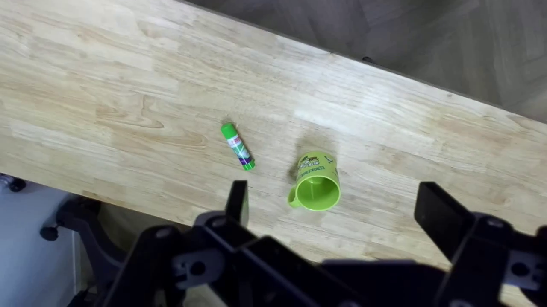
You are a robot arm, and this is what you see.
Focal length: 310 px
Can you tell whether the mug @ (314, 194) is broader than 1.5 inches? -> yes
